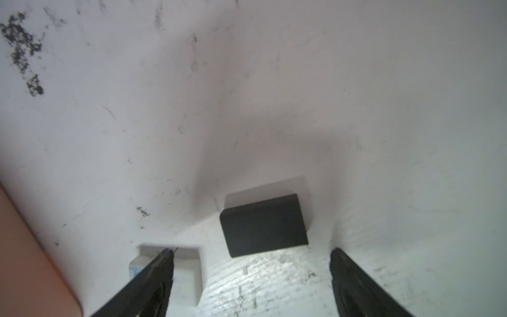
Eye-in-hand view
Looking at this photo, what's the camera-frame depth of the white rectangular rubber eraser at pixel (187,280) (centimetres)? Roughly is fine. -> 12 cm.
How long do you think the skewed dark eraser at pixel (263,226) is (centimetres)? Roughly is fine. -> 4 cm.
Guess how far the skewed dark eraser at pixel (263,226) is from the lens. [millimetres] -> 96 mm.
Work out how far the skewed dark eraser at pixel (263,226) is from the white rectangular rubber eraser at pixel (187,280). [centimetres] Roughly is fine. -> 7 cm.
